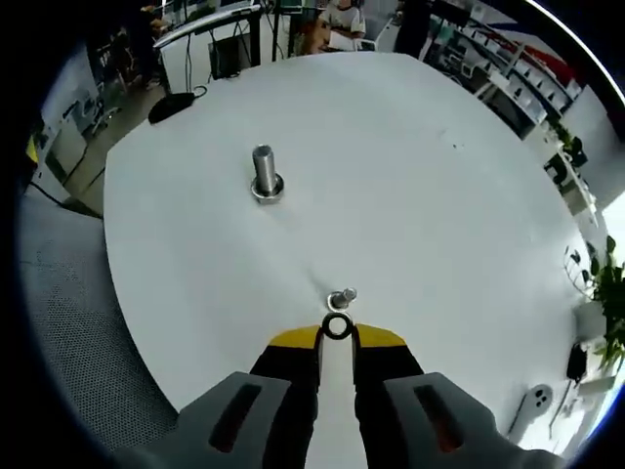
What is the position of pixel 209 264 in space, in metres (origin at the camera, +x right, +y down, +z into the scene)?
(-0.117, 0.029, 0.183)

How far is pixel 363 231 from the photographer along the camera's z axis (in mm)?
220

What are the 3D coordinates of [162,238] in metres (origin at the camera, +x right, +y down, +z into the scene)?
(-0.189, 0.004, 0.184)

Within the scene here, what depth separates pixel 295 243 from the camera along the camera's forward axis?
0.204m

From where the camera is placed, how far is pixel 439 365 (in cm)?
16.8

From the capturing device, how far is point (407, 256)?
214 mm

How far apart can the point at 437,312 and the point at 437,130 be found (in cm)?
34.5

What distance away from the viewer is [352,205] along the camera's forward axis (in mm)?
231

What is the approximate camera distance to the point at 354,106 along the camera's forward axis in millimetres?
322

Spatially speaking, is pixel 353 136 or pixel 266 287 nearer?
pixel 266 287

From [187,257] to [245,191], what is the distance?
3.91 inches

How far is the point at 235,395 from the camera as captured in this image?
0.155 ft

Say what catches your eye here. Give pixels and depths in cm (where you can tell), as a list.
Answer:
- thicker stud (265, 173): 18.2 cm
- small threaded stud (342, 297)
- washer (337, 326)
- round white counter (420, 195): 25.3 cm

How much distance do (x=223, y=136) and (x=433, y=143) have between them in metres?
0.353

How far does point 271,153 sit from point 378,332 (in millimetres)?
160

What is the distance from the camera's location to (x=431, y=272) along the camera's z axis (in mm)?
211

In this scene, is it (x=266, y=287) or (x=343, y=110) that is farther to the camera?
(x=343, y=110)

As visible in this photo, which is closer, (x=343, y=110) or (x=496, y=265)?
(x=496, y=265)
